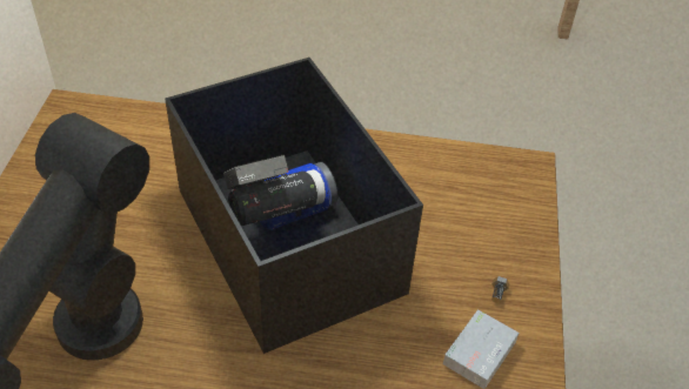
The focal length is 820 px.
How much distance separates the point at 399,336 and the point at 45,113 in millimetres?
840

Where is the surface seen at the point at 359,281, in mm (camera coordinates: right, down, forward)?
(22, 133, 1249)

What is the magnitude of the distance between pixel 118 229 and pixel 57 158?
0.375 meters

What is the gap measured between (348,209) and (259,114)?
0.231 meters

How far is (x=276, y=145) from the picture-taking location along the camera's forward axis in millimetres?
1516

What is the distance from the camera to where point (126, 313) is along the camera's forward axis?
4.139ft

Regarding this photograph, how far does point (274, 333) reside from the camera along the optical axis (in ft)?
4.054

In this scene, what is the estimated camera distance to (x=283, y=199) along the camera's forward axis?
4.287ft

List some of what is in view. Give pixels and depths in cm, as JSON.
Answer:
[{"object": "jar", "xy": [276, 196], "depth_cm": 130.2}, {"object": "box", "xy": [480, 349], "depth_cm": 125.0}]

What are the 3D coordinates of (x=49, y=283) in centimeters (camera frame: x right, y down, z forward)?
(-37.6, 11.4, 104.5)

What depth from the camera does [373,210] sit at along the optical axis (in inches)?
53.46

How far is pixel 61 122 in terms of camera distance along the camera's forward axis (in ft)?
3.536

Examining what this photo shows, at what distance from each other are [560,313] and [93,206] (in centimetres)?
75.1

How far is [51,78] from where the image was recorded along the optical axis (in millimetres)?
1649

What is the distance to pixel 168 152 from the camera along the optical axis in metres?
1.553
